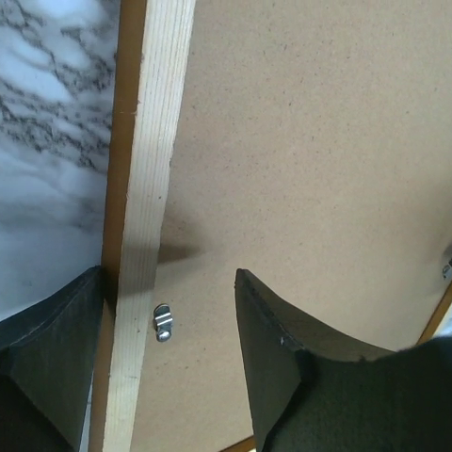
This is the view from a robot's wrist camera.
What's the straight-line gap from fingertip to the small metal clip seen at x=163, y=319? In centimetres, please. About 2.6 cm
